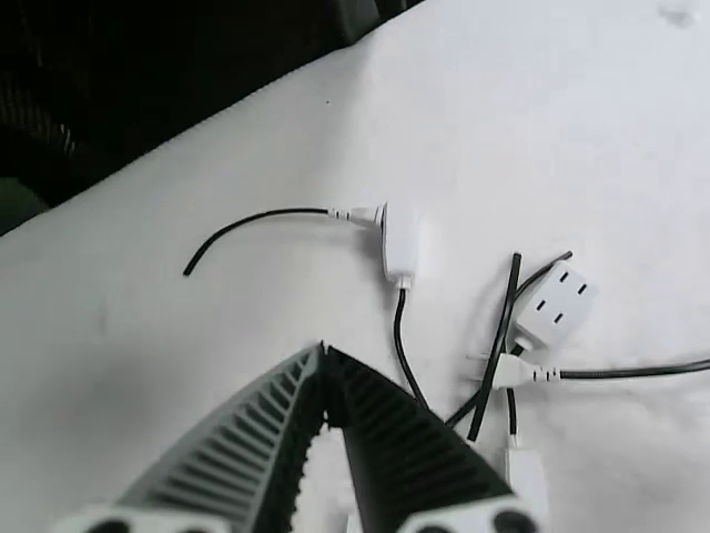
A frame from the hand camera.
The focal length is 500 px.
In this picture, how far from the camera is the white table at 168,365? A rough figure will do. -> 356 mm
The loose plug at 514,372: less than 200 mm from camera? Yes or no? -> no
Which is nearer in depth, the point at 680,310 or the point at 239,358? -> the point at 680,310
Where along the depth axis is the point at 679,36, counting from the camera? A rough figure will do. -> 343 mm
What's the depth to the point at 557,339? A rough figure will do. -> 292 mm
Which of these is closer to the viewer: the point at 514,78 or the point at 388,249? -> the point at 388,249
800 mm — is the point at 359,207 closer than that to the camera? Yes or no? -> yes
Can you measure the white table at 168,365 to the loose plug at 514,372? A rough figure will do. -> 234 mm
